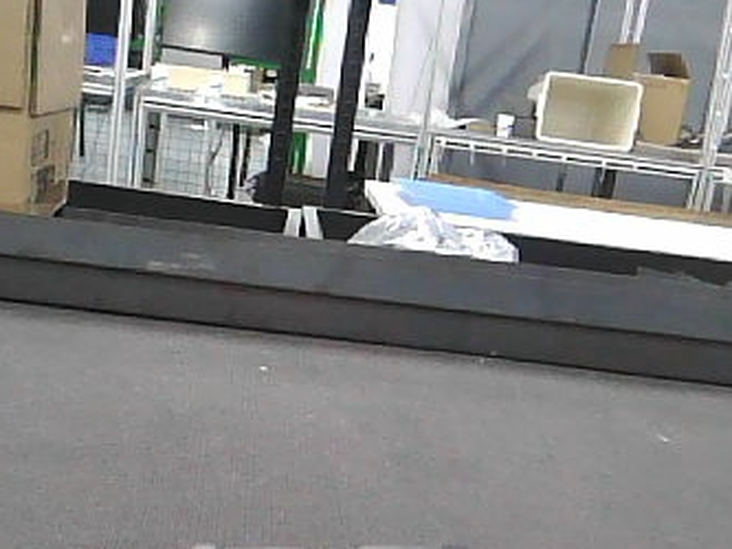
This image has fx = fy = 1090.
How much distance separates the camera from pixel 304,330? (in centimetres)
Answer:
approximately 90.7 cm
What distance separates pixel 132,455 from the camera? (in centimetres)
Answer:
approximately 61.5 cm
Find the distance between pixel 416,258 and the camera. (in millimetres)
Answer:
approximately 911 mm
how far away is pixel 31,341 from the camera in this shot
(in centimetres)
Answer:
approximately 79.5 cm
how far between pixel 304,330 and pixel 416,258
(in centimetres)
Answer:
approximately 11.2 cm
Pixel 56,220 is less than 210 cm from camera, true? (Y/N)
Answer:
Y
